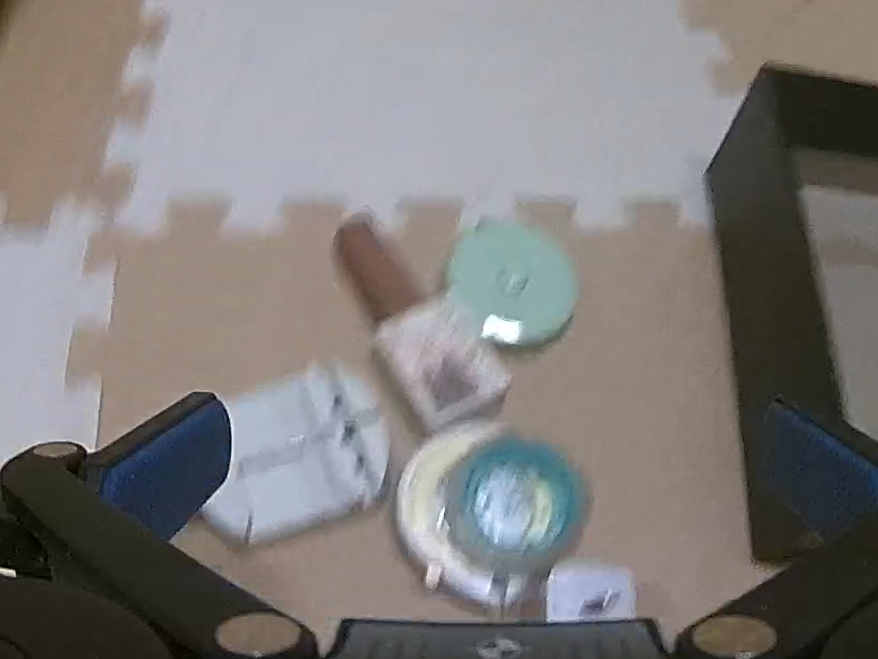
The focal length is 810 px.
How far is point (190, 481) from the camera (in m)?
0.118
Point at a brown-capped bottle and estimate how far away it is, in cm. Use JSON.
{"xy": [413, 322], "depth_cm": 26.7}
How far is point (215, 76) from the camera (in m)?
0.347
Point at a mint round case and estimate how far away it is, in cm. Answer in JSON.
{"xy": [512, 284], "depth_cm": 29.2}
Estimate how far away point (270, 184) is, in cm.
31.8
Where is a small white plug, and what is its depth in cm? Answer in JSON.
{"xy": [591, 592], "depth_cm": 19.6}
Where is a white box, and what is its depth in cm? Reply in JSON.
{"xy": [305, 452], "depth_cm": 23.8}
